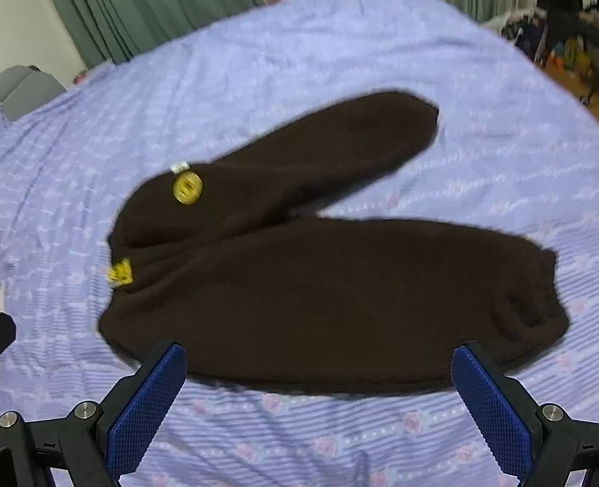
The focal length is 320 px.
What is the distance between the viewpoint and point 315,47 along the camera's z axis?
2.218 ft

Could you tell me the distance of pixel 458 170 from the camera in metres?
0.383

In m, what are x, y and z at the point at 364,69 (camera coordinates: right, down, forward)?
(0.126, -0.347, 0.567)

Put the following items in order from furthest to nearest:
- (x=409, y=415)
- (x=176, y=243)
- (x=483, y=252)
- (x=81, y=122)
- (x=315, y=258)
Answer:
(x=81, y=122) > (x=176, y=243) > (x=315, y=258) > (x=483, y=252) > (x=409, y=415)

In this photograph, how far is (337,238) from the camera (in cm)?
33.9

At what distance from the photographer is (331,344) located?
0.926 ft

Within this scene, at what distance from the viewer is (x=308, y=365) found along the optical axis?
0.904 feet

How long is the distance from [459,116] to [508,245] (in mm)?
279

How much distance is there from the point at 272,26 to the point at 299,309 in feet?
3.110

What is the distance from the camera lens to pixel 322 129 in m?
0.455

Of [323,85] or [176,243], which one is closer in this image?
[176,243]

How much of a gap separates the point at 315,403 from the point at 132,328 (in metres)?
0.224

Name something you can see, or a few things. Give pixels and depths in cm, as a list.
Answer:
- pants (314, 263): 33.0 cm
- small yellow tag (119, 273): 37.3 cm
- round yellow badge (186, 187): 41.2 cm

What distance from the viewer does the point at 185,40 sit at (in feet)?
3.421

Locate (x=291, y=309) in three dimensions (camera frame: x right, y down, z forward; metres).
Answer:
(-0.008, 0.064, 0.310)

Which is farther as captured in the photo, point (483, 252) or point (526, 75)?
point (526, 75)

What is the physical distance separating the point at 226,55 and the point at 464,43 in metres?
0.636

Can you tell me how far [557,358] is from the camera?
223mm
